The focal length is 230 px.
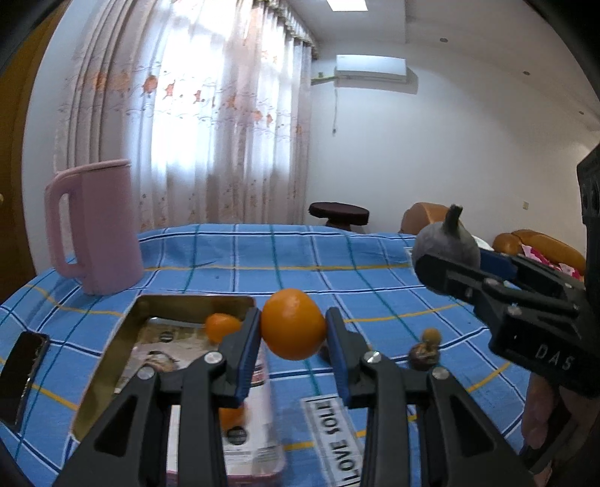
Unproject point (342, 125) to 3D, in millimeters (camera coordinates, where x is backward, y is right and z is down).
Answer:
(-2356, 497, -1362)

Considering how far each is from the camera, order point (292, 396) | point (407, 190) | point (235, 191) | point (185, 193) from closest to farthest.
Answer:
point (292, 396) → point (185, 193) → point (235, 191) → point (407, 190)

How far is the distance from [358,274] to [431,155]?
2395mm

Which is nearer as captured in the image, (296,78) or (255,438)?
(255,438)

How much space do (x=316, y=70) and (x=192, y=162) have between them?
2123mm

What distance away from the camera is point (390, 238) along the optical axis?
50.1 cm

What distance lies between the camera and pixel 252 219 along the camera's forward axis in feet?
5.85

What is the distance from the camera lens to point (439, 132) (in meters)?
2.00

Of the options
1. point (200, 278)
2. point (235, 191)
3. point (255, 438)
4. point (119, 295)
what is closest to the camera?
point (255, 438)

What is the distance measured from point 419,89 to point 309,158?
161.0cm

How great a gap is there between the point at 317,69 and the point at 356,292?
2854mm

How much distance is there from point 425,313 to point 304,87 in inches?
101.00

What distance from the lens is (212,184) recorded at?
1338mm

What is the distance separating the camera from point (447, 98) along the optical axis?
182.5 centimetres

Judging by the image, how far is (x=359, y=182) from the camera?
2480 millimetres

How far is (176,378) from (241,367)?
1.00 inches

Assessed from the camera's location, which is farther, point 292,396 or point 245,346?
point 292,396

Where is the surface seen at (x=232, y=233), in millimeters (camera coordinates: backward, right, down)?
(-444, -135, -21)

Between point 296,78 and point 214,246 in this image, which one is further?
point 296,78

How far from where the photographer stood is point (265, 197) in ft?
6.28

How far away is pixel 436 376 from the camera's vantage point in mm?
60

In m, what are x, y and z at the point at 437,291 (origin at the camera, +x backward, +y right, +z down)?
(-0.115, 0.081, 0.027)

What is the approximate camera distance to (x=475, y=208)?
6.792 feet
